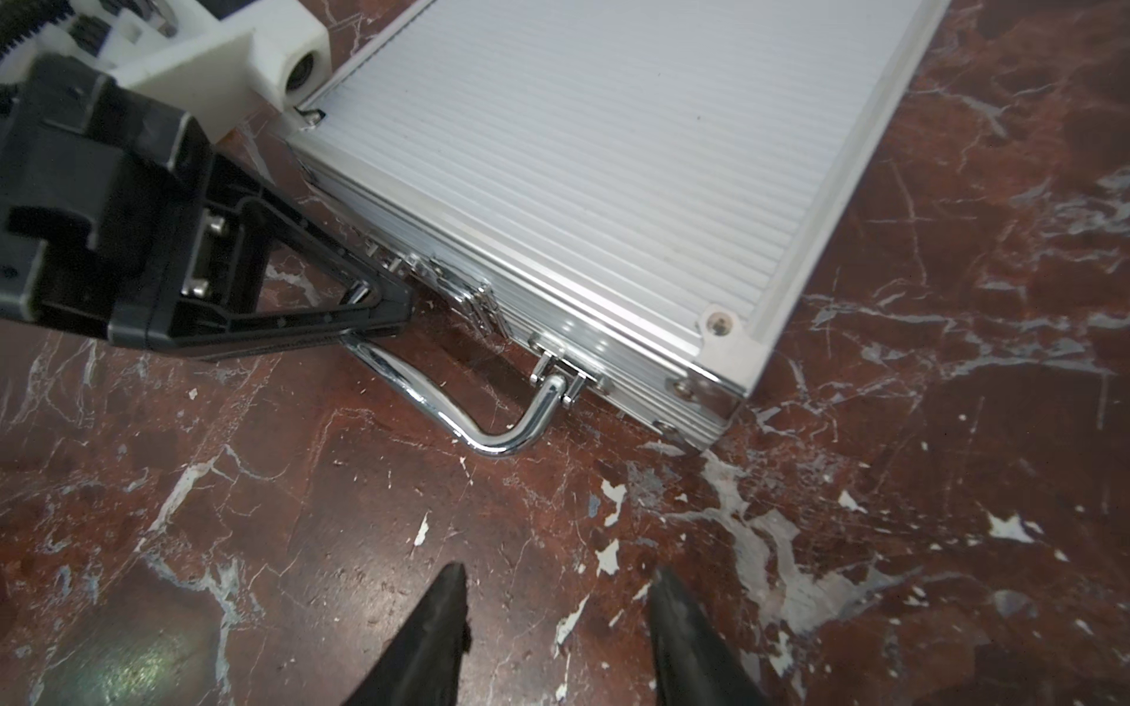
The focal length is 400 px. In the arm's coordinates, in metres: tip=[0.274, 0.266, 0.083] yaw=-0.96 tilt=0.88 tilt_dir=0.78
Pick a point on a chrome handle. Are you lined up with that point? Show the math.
Chrome handle: pixel (402, 376)
Going straight down, the gripper lands at: (589, 562)
Error right in the image ≈ -0.069 m
Error up in the image ≈ 0.063 m
Image right, in the arm's axes = (cos(yaw), sin(yaw)) = (cos(-0.96), sin(-0.96)) = (0.574, -0.819)
Image up, in the arm's axes = (-sin(yaw), cos(yaw)) = (0.819, 0.574)
Move = error right × image right + error up × image up = -0.069 × (0.574, -0.819) + 0.063 × (0.819, 0.574) = (0.012, 0.093) m
Goal = tip + move = (0.274, 0.266) + (0.012, 0.093) = (0.286, 0.359) m
Length of the move = √(0.012² + 0.093²) = 0.094 m
Lined up (within 0.02 m)? 0.094 ≥ 0.02, so no
